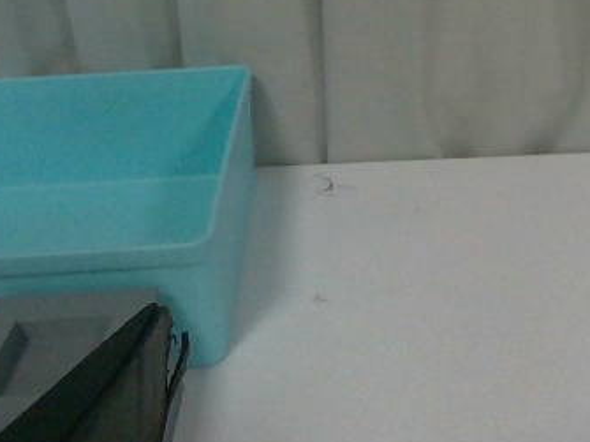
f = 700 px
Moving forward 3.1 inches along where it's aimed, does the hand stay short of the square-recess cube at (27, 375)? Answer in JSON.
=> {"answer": true}
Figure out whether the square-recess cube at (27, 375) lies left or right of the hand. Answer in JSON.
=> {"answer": "left"}
